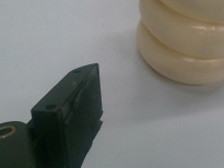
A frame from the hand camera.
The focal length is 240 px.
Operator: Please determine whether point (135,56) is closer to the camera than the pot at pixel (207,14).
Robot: No
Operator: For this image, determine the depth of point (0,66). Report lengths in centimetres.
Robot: Along the camera's viewing axis, point (0,66) is 21.3cm out.
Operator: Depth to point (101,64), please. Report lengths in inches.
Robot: The camera sees point (101,64) at a depth of 8.4in.
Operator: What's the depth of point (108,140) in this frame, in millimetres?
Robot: From the viewpoint of this photo, point (108,140) is 167mm away.
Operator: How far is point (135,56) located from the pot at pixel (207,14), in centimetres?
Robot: distance from point (135,56) to the pot at pixel (207,14) is roughly 9.0cm
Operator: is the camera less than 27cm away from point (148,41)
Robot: Yes
